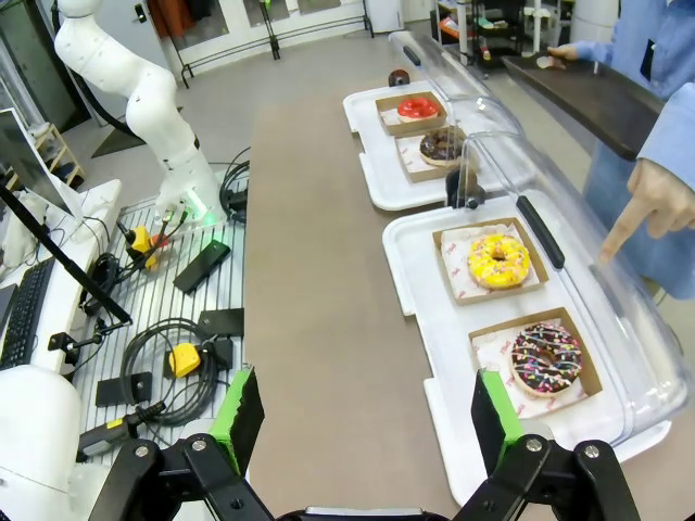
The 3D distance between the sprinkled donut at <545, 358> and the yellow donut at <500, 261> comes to 18.5 centimetres.
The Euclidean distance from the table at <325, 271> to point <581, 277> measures 40.0 centimetres.
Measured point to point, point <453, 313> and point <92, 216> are 105.2 centimetres apart.
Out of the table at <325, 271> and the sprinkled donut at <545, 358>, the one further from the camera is the table.
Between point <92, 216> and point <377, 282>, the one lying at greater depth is point <92, 216>.
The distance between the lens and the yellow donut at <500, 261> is 56.6 centimetres.
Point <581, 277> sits 31.4 centimetres from the camera.
